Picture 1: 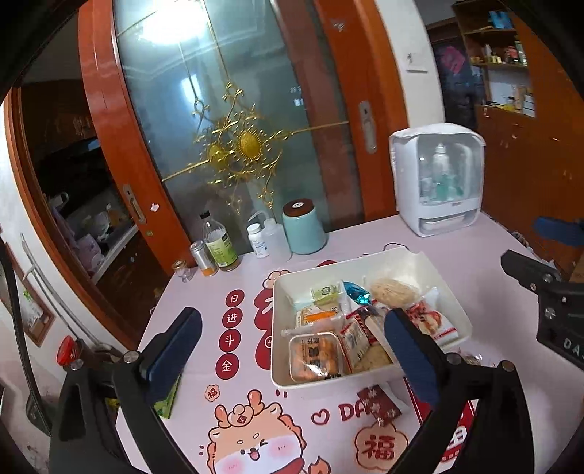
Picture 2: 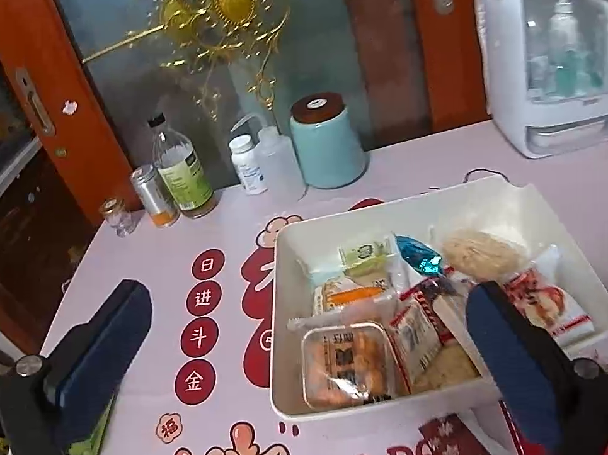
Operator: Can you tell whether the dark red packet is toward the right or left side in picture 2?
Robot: right
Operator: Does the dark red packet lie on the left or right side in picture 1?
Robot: right
